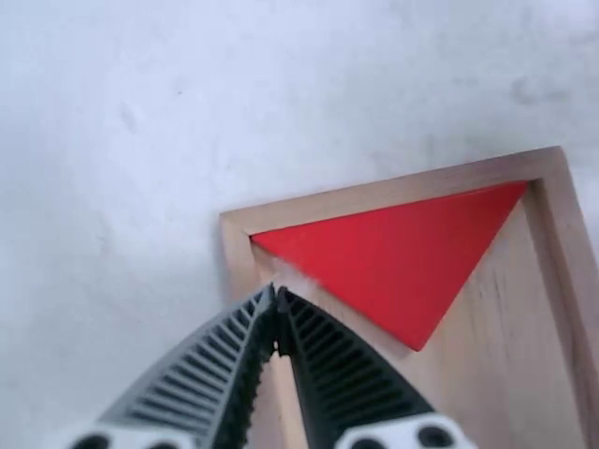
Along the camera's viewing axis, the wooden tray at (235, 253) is 15.0 cm out.
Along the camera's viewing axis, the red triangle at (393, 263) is 14.6 cm out.
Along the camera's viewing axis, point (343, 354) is 9.8 cm out.
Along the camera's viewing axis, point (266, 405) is 14.6 cm out.
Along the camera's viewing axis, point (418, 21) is 16.3 cm out.
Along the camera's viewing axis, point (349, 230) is 14.8 cm out.
